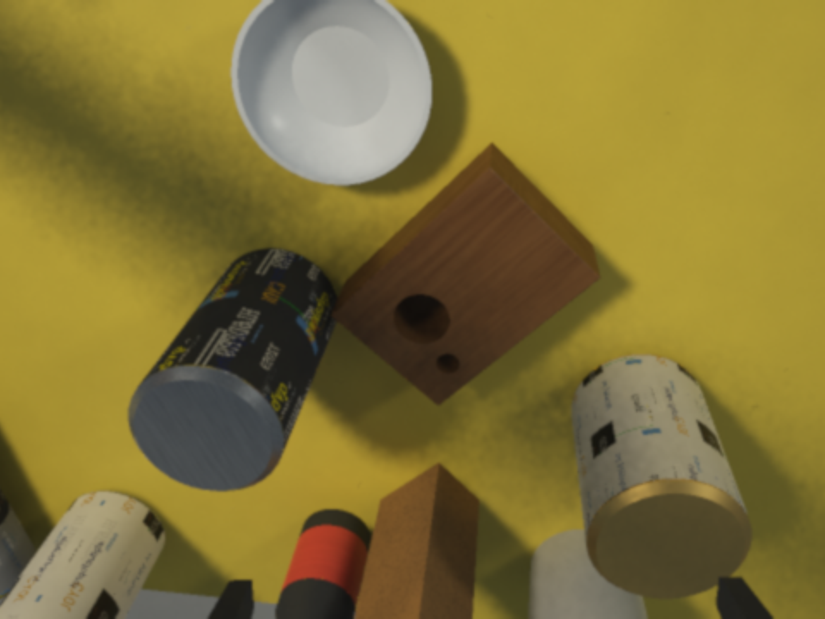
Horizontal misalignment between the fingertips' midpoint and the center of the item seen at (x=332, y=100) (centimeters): 9.5 centimetres
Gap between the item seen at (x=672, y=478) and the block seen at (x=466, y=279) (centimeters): 5.7 centimetres
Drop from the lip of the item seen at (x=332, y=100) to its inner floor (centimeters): 2.1 centimetres
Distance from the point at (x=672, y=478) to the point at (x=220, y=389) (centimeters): 19.4 centimetres
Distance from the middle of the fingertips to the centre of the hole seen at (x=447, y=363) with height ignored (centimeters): 8.3 centimetres
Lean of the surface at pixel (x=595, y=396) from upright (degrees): 0 degrees
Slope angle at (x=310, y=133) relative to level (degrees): 36 degrees
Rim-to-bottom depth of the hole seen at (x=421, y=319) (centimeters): 3.0 centimetres
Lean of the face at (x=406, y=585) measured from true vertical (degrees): 0 degrees
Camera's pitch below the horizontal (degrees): 60 degrees
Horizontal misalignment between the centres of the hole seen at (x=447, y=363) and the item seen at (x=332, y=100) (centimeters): 14.5 centimetres
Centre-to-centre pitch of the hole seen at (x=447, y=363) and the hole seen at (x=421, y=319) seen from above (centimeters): 2.9 centimetres
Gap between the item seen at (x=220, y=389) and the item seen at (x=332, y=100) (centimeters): 5.1 centimetres
